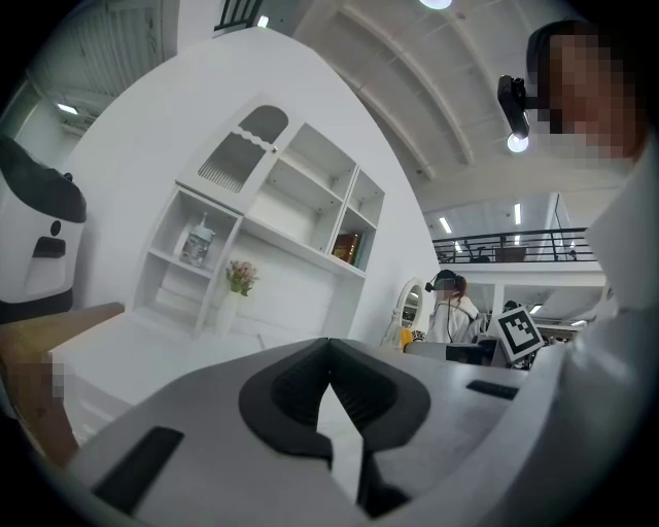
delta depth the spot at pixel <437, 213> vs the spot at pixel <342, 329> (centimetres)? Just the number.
401.6
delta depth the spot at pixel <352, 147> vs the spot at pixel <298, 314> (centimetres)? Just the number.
27.5
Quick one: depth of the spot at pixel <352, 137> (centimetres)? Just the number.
120.3
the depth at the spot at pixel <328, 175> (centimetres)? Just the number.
104.9
